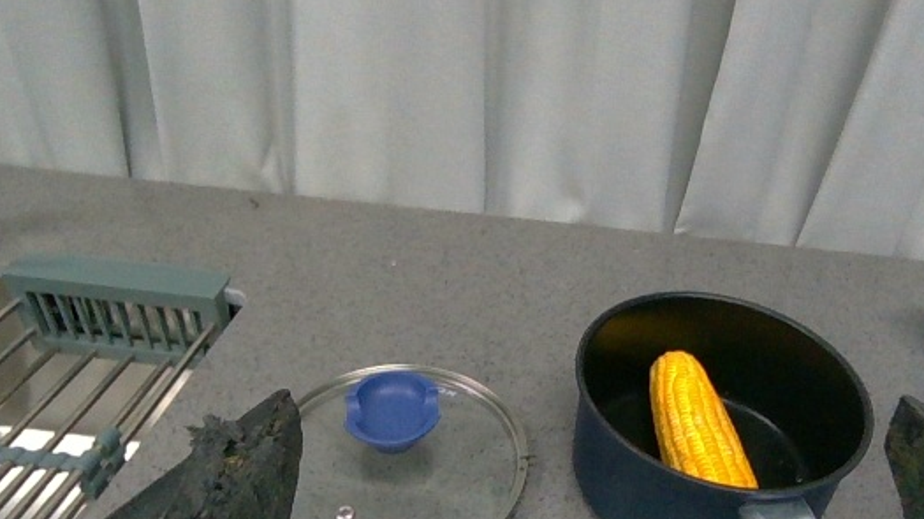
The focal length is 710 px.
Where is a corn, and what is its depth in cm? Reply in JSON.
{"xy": [697, 440], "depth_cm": 40.8}
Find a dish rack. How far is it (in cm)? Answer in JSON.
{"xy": [92, 347], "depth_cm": 63.9}
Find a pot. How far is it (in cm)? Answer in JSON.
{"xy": [799, 409], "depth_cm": 46.6}
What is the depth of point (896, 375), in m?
0.567
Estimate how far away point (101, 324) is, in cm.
63.5
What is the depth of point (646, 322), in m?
0.479
